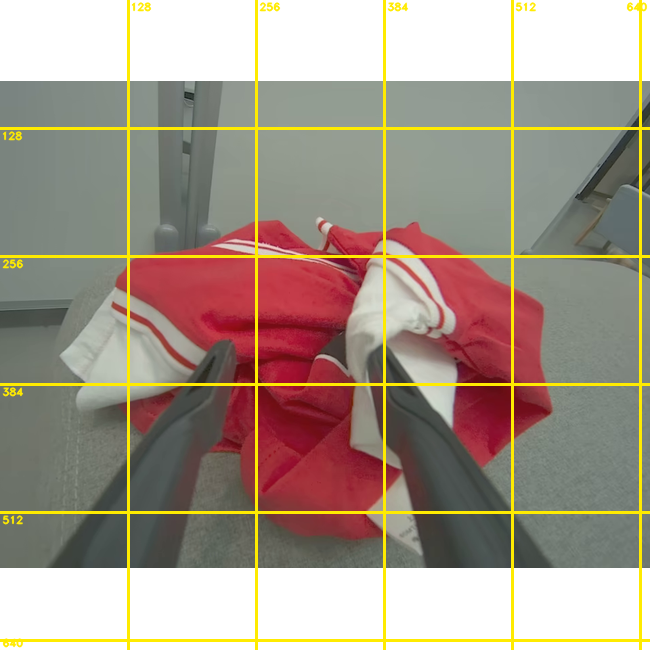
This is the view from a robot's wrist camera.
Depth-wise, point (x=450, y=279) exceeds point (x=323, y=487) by 1.2 inches.
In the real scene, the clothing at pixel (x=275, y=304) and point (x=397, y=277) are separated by 2.3 inches, point to point.
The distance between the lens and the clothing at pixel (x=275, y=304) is 6.2 inches.
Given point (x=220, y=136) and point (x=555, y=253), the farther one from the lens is point (x=555, y=253).
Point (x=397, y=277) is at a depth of 6.3 inches.
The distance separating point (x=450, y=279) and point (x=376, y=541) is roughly 5.3 inches.
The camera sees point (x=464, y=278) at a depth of 6.6 inches.
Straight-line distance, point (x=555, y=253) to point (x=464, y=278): 87.0 inches.
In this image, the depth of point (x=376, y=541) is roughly 6.5 inches.
